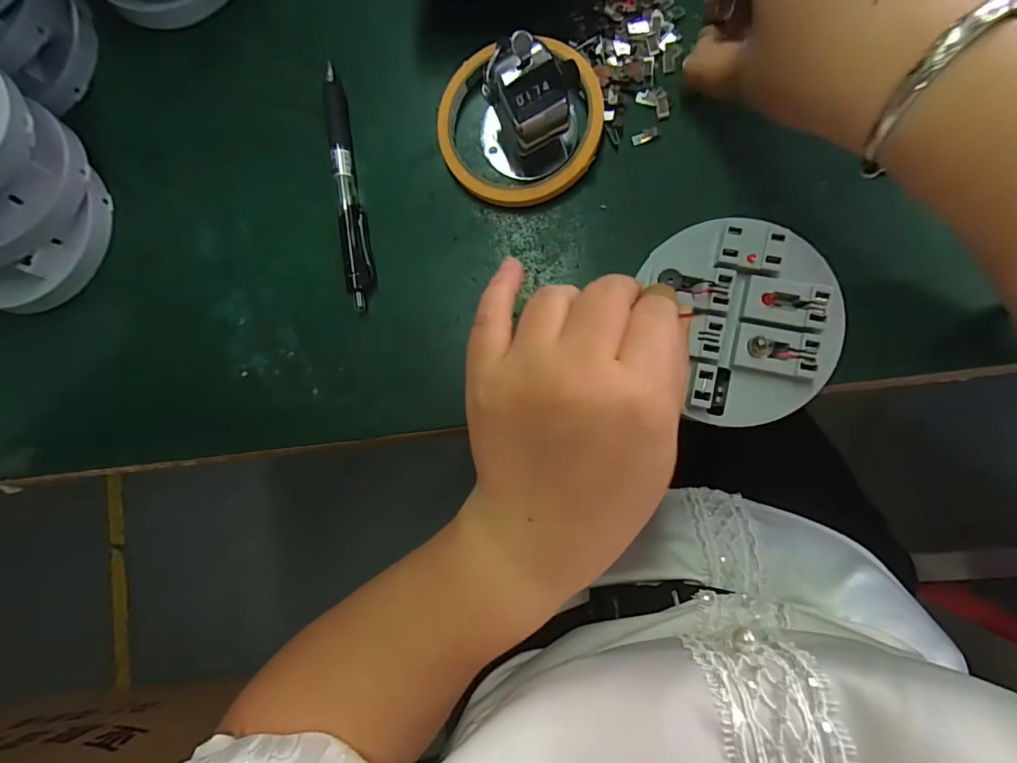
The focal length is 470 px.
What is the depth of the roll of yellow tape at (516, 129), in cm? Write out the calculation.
Opposite edges: (519, 30), (519, 208)
True size parallel to the image plane: about 9.7 cm
Size in pixels = 208 - 30 = 178 px
Depth = focal length * true size / size in pixels = 470 * 9.7 / 178 = 25.6 cm
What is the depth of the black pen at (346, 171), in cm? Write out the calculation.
Opposite edges: (327, 63), (367, 309)
True size parallel to the image plane: about 14.2 cm
Size in pixels = sqrt((367 - 327)^2 + (309 - 63)^2) = 249 px
Depth = focal length * true size / size in pixels = 470 * 14.2 / 249 = 26.8 cm
